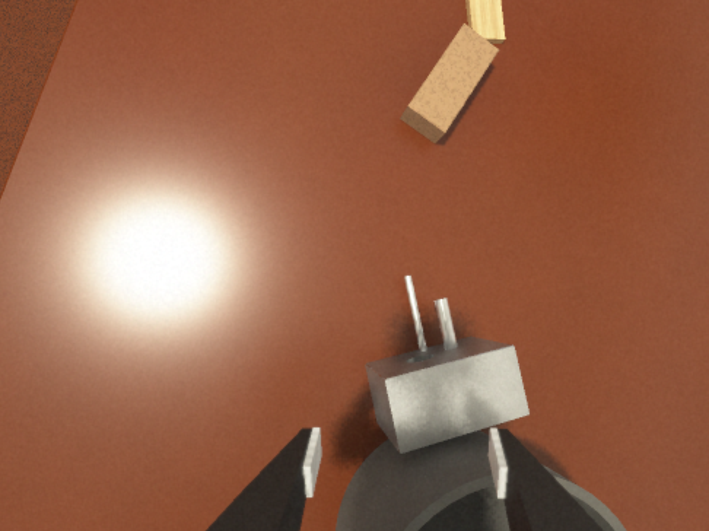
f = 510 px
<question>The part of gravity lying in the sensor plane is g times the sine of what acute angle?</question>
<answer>roughly 9 degrees</answer>
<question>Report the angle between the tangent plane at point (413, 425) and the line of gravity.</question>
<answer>roughly 90 degrees</answer>
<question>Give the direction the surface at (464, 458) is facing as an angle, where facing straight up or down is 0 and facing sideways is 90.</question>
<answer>roughly 88 degrees</answer>
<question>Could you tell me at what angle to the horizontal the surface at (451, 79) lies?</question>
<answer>roughly 0 degrees</answer>
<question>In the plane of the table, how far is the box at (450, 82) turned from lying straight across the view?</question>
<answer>roughly 57 degrees</answer>
